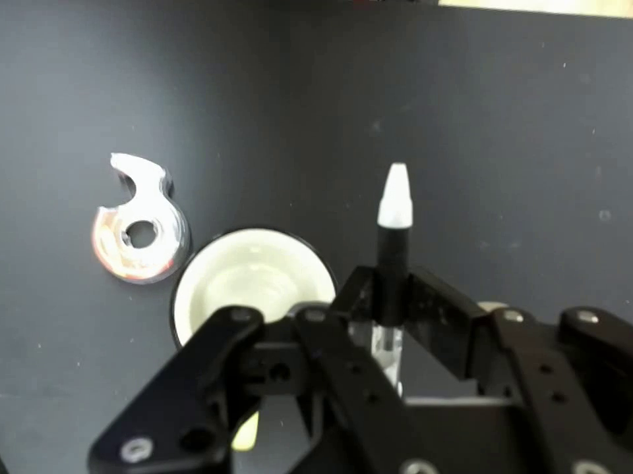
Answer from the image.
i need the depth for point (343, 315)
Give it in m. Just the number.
0.129
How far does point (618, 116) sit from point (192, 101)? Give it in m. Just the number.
0.384
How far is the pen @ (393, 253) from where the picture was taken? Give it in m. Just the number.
0.161
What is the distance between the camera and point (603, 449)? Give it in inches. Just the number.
2.9
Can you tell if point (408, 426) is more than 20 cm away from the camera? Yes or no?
no
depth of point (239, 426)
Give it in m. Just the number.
0.096
